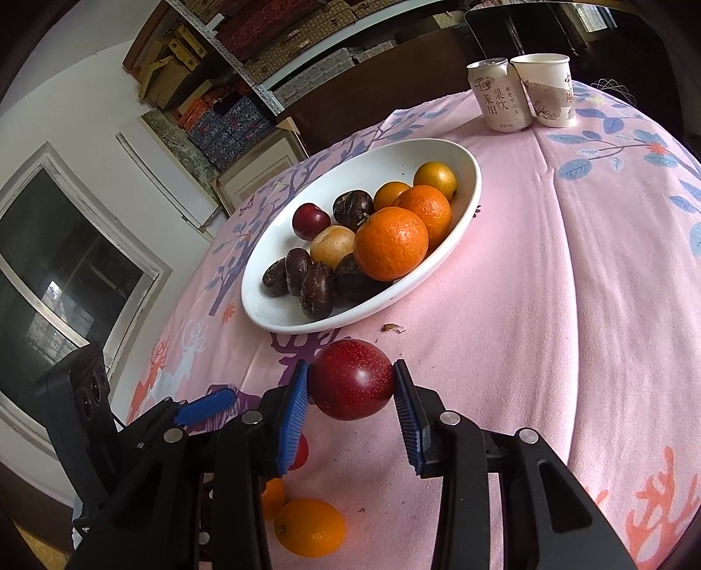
How much jaw opening does the large orange near x=390, y=244 require? Tell me briefly. -> Close to 1.7 in.
Find the depth of the plate near x=395, y=161. Tell me briefly. -> Estimated at 11.4 in.
